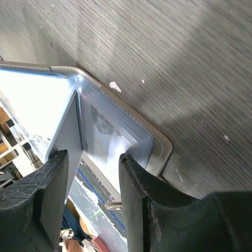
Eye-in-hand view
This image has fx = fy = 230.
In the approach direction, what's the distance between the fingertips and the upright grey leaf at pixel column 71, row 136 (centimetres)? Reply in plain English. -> Projected onto the approach axis, the distance from the fingertips to the upright grey leaf at pixel column 71, row 136 comes to 2.2 centimetres.
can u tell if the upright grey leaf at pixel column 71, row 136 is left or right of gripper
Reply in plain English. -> The upright grey leaf at pixel column 71, row 136 lies to the gripper's left.
